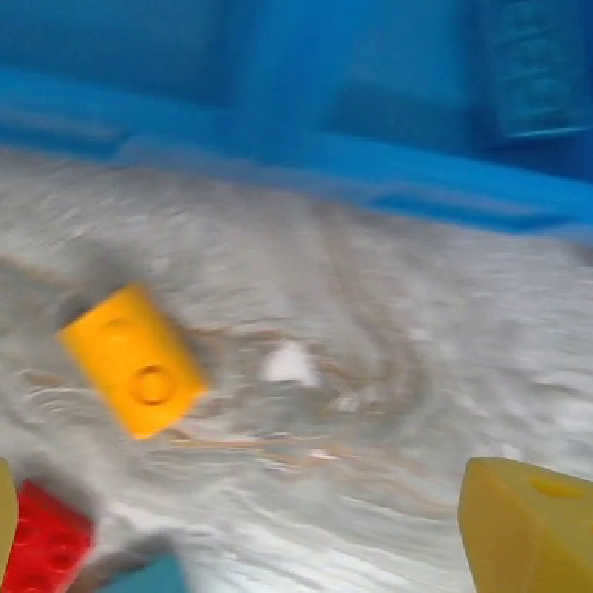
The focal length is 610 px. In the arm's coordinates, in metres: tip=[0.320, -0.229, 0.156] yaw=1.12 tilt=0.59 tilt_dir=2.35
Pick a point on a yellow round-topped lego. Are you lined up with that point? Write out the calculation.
Yellow round-topped lego: at (122, 343)
Going straight down, the gripper lands at: (163, 404)
Gap right in the image ≈ -0.013 m
Gap up in the image ≈ 0.020 m
Image right, in the arm's axes = (cos(yaw), sin(yaw)) = (cos(1.12), sin(1.12)) = (0.436, 0.900)
Image up, in the arm's axes = (-sin(yaw), cos(yaw)) = (-0.900, 0.436)
Move = gap right × image right + gap up × image up = -0.013 × (0.436, 0.900) + 0.020 × (-0.900, 0.436) = (-0.024, -0.003) m
New position = tip + move = (0.320, -0.229) + (-0.024, -0.003) = (0.296, -0.232) m
Distance to move = √((-0.024)² + (-0.003)²) = 0.024 m
Lined up (within 0.02 m)? 0.024 ≥ 0.02, so no
